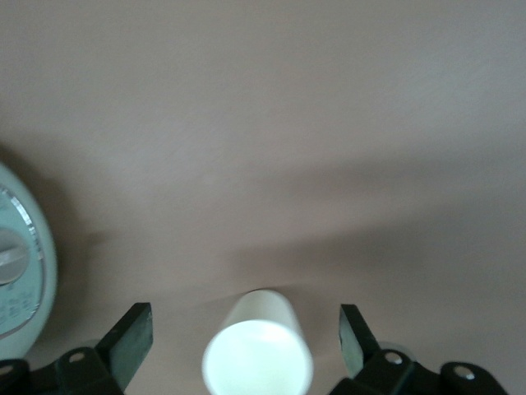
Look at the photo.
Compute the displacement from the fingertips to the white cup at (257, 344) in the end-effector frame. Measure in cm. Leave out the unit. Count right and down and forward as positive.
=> +0.5, +4.6, +5.9
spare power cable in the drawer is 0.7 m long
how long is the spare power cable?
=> 0.7 m
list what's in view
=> A white cylindrical object, part of a round pale device with a knob, and two black gripper fingers over a plain greyish surface.
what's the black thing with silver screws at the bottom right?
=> It's one of the gripper's fingers.
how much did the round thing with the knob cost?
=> can't tell from the photo
